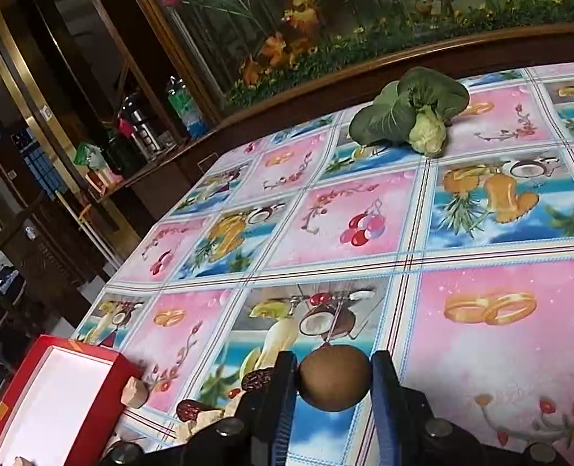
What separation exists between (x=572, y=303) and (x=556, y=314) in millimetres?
12

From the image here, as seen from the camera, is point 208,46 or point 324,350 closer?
point 324,350

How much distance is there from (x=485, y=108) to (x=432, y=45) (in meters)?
0.810

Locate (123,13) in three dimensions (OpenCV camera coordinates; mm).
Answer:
(-833, -1098, 1335)

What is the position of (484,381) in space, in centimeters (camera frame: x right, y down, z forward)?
(9.3, 6.9, 13.5)

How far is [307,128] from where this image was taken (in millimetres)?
556

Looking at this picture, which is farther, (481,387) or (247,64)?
(247,64)

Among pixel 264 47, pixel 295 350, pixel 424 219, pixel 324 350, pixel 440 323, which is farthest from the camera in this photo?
pixel 264 47

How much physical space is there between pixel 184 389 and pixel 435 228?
22.4cm

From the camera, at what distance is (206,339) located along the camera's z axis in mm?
272

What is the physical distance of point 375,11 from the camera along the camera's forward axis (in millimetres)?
1031

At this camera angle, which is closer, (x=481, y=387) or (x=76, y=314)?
(x=481, y=387)

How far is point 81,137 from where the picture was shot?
188.1 cm

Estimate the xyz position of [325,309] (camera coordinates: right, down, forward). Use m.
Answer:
(0.026, 0.052, 0.231)

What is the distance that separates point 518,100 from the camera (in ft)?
1.071

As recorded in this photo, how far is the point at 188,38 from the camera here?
1337 mm

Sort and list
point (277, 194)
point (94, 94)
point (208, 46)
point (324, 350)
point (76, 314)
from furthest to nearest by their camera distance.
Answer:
point (94, 94)
point (208, 46)
point (76, 314)
point (277, 194)
point (324, 350)

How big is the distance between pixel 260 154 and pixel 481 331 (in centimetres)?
48.5

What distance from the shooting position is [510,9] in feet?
2.639

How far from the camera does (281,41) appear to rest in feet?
3.923

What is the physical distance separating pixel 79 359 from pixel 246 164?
0.400m

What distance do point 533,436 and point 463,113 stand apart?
36.9 cm

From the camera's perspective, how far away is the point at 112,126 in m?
2.011
